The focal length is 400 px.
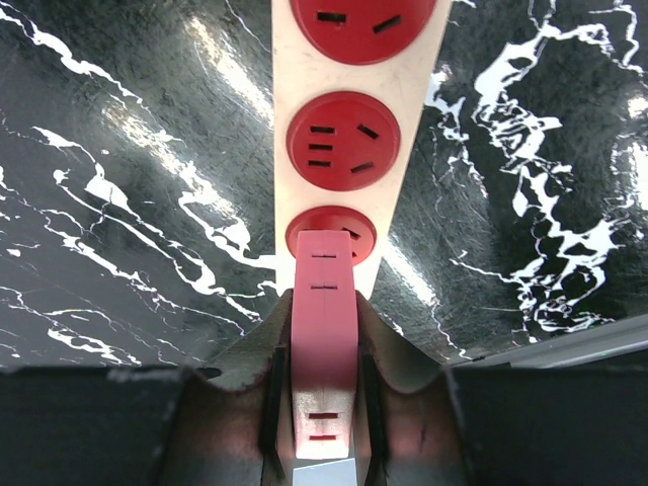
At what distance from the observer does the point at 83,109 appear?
0.151 m

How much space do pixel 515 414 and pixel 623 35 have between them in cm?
15.6

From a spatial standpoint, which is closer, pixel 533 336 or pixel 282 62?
pixel 282 62

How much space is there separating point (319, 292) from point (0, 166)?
0.158 meters

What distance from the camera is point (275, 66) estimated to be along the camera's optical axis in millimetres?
111

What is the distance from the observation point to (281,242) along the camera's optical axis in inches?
6.51

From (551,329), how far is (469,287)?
0.086 m

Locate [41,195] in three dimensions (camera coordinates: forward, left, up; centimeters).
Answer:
(18.3, 13.4, 2.4)

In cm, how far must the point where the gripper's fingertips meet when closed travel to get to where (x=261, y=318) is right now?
12.2

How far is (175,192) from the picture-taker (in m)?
0.182

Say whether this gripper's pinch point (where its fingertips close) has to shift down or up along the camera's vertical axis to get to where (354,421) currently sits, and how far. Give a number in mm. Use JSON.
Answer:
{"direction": "down", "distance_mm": 30}

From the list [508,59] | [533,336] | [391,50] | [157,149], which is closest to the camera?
[391,50]

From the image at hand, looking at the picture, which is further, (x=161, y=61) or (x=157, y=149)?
(x=157, y=149)

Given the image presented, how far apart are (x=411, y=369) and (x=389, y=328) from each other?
2.7cm

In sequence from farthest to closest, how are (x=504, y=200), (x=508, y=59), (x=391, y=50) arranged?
(x=504, y=200) → (x=508, y=59) → (x=391, y=50)

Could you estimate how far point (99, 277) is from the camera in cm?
22.9

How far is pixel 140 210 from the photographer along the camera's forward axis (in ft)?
0.622

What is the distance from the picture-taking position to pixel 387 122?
121 millimetres

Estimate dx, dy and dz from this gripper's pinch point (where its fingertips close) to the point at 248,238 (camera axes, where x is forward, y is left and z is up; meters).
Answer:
(0.055, 0.039, 0.024)

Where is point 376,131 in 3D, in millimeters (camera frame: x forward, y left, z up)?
(124, -15, 36)

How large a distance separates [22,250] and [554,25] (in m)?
0.263

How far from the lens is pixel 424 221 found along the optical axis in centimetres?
19.5

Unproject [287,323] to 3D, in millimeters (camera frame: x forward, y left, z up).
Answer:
(111, 11, -21)

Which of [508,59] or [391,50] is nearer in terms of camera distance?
[391,50]

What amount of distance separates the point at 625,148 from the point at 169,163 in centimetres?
19.2

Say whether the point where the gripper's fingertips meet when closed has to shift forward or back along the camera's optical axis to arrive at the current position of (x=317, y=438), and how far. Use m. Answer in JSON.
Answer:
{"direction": "back", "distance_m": 0.034}

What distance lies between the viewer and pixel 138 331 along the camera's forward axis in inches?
10.71
